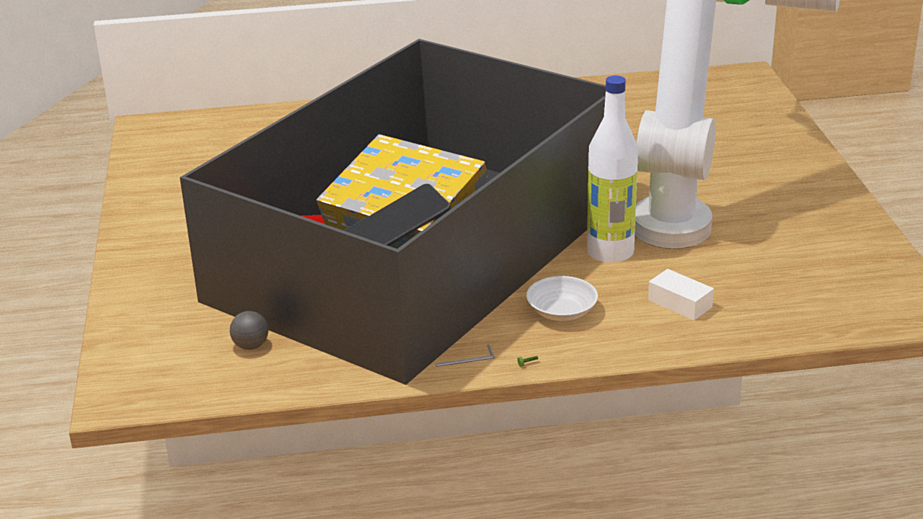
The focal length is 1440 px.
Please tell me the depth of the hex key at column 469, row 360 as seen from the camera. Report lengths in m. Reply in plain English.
Roughly 2.08 metres from the viewpoint.
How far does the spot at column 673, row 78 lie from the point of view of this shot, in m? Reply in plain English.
About 2.24 metres.
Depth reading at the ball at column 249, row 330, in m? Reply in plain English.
Around 2.09 metres.
